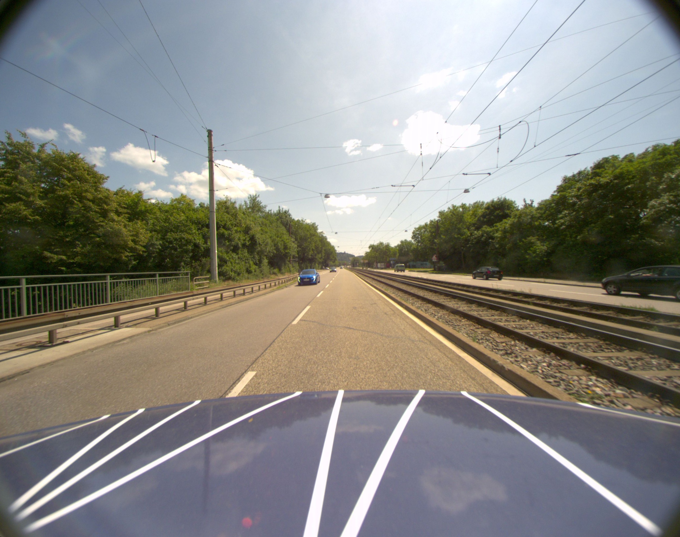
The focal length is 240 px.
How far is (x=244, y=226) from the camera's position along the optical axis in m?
26.1

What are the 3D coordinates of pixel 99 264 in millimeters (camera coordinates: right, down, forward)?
(-11814, -347, 11651)

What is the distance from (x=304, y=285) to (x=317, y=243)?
57.6m

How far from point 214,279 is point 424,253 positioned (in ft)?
189

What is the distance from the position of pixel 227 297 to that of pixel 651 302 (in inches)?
777

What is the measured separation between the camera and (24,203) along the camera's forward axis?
9.82 meters

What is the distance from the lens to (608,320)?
22.6 feet

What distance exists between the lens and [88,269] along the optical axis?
11.8 meters

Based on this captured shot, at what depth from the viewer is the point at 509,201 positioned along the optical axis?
44378 millimetres

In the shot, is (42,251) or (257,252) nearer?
(42,251)

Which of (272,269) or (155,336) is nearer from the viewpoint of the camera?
(155,336)

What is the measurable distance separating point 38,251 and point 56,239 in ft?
2.70

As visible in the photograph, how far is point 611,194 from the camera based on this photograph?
2131cm

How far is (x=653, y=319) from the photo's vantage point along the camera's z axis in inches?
260

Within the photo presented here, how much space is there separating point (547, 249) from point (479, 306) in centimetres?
2432

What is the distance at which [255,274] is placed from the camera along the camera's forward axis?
26.3 metres

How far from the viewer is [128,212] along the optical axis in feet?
47.3

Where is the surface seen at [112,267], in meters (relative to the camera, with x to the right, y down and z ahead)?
(-11.90, -0.21, 12.39)

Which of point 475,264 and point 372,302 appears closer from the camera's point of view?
point 372,302

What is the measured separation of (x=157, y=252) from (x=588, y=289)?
2869cm

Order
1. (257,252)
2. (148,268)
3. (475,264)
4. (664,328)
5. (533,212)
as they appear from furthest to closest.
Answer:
(475,264) → (533,212) → (257,252) → (148,268) → (664,328)

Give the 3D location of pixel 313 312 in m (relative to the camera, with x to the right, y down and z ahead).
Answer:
(-1.01, 1.51, 8.74)

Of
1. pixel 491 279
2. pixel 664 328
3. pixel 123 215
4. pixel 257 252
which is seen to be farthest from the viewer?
pixel 257 252
